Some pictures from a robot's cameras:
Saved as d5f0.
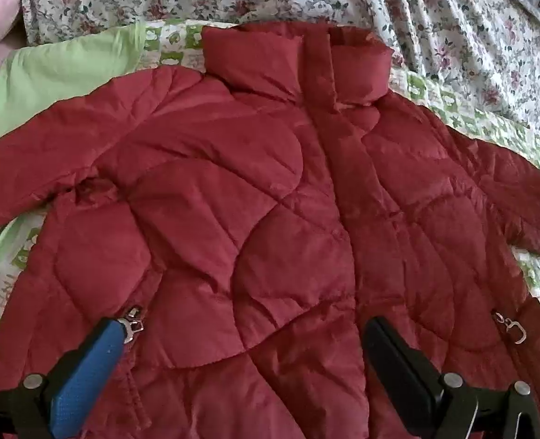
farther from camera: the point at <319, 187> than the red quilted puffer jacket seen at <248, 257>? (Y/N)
Y
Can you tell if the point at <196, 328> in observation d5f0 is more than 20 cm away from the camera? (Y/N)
N
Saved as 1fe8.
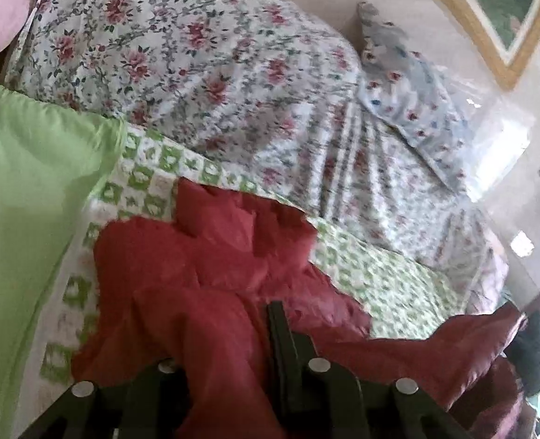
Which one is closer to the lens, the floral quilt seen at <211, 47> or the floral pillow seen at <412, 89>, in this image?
the floral quilt
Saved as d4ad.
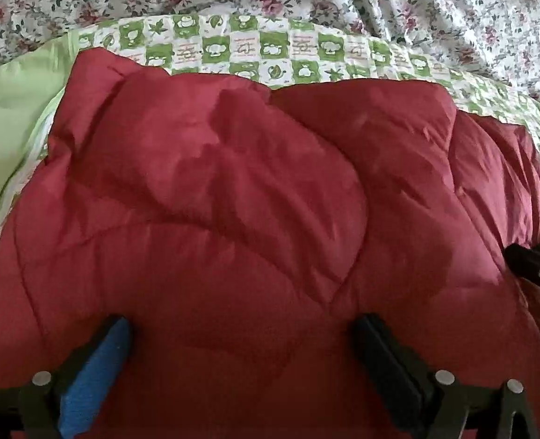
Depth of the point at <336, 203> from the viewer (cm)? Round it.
12 cm
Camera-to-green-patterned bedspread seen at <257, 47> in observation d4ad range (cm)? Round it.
35 cm
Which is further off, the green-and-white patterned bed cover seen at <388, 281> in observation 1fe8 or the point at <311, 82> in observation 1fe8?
the green-and-white patterned bed cover seen at <388, 281> in observation 1fe8
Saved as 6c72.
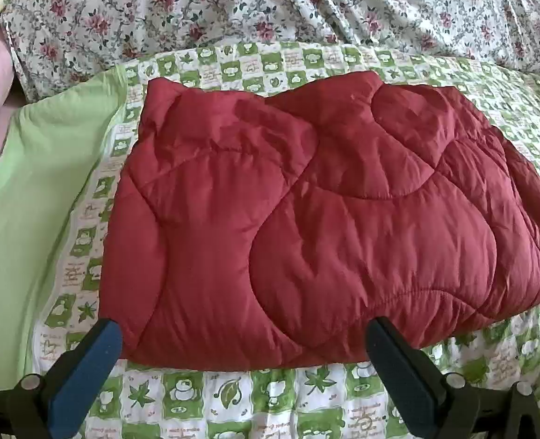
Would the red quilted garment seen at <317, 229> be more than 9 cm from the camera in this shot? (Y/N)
Y
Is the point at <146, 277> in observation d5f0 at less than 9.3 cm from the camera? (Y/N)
N
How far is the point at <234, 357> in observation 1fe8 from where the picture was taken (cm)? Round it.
8 cm
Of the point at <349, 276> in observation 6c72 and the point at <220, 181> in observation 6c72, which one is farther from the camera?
the point at <220, 181> in observation 6c72
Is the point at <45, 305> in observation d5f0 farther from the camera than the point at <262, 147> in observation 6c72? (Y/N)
N
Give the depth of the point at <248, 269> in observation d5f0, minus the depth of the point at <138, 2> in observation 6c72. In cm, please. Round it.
-20 cm
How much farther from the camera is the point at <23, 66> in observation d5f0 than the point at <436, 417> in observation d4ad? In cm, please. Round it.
29 cm
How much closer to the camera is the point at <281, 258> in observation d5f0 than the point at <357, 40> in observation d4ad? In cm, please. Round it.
16 cm
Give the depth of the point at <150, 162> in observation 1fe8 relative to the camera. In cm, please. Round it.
46 cm
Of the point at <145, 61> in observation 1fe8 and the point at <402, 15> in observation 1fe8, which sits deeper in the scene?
the point at <402, 15> in observation 1fe8
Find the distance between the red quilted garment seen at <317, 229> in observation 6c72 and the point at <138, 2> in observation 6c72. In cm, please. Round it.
53 cm
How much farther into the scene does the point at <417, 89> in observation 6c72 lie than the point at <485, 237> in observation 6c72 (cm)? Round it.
12 cm
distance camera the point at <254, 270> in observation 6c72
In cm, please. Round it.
19 cm
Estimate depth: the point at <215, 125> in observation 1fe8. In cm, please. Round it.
48 cm
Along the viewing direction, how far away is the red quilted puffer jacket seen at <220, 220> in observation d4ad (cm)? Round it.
11 cm
